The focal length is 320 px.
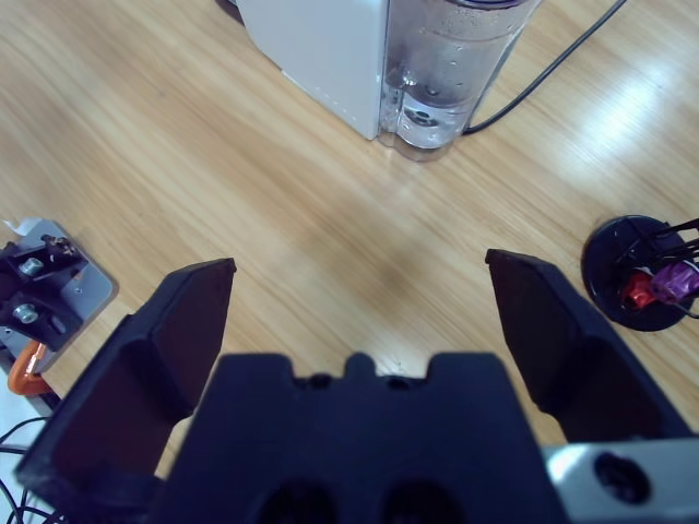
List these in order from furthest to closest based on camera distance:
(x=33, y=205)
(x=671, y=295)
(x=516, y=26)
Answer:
(x=33, y=205)
(x=671, y=295)
(x=516, y=26)

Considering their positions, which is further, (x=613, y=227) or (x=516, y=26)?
(x=613, y=227)

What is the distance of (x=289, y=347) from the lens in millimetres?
298

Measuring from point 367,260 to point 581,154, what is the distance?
0.244m

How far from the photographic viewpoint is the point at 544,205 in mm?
320

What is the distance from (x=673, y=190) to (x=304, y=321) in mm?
392

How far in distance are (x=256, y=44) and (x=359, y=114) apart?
0.497ft

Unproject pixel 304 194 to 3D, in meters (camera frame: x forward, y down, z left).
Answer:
(0.323, -0.082, 0.054)

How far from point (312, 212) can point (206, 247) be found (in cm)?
10.8

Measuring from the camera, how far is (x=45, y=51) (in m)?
0.353

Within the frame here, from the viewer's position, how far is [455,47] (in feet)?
0.631

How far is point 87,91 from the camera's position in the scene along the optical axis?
13.53 inches

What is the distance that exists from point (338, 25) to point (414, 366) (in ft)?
0.903

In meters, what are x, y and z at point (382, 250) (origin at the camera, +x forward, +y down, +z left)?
(0.313, -0.026, -0.024)

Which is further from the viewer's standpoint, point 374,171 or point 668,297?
point 374,171

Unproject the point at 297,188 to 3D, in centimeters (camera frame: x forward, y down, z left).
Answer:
(32.4, -8.9, 6.1)

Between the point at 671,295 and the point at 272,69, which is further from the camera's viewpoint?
the point at 272,69

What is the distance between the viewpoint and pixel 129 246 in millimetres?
314

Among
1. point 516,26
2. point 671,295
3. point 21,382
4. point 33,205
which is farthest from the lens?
point 33,205

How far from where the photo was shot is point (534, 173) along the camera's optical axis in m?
0.325

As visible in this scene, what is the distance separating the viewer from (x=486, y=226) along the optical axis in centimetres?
31.7

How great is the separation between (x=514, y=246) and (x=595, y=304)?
90 millimetres

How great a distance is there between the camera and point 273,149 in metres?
0.331
